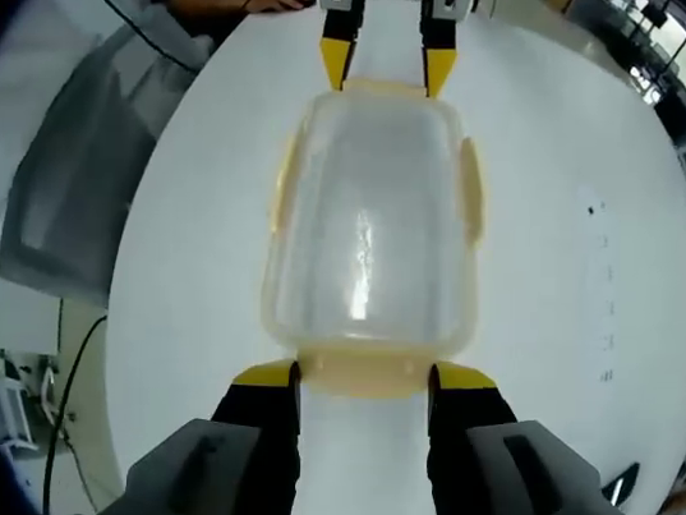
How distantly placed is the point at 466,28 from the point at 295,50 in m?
0.329

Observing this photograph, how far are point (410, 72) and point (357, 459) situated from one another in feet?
1.457

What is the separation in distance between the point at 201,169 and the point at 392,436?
33.3cm

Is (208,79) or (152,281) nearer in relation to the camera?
(152,281)

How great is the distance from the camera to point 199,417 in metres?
0.203

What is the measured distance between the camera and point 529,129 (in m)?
0.262

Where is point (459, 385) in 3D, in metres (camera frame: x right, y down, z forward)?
(0.042, 0.048, 0.086)

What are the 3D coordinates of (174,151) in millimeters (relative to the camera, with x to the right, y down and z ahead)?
(-220, -132, 280)

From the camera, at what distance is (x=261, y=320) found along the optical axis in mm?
224

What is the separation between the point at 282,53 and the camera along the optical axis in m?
0.319

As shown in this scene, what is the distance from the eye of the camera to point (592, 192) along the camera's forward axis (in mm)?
236

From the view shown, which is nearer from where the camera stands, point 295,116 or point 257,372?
point 257,372

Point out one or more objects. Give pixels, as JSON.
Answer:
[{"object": "container", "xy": [369, 228]}]

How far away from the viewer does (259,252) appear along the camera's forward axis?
0.240 m

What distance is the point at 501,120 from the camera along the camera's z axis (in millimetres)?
266

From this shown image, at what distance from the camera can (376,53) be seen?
307 millimetres

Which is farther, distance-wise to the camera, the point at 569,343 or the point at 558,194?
the point at 558,194

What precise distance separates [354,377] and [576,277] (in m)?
0.266
